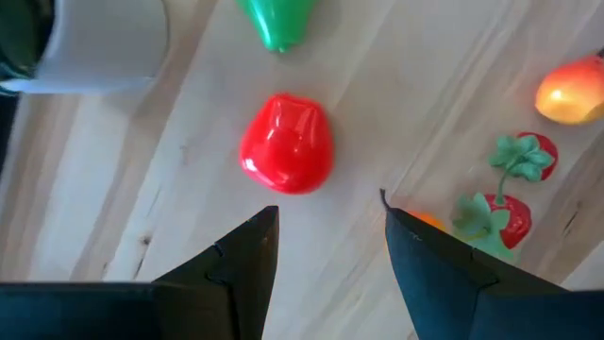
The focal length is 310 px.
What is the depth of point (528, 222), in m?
0.160
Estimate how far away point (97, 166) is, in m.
0.204
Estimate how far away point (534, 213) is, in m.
0.182
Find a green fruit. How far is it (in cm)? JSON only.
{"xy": [276, 22], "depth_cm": 15.7}
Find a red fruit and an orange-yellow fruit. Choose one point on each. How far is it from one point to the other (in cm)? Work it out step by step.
Red fruit: pixel (286, 143), depth ~ 16.2 cm
Orange-yellow fruit: pixel (571, 90), depth ~ 14.3 cm
Gap in the image plane ~ 13.8 cm
Depth gap = 16.2 - 14.3 = 1.9 cm
Straight-line distance = sqrt(gap in the image plane**2 + depth gap**2) = sqrt(13.8**2 + 1.9**2) = 13.9 cm
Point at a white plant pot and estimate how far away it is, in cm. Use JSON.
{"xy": [104, 47], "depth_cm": 13.5}
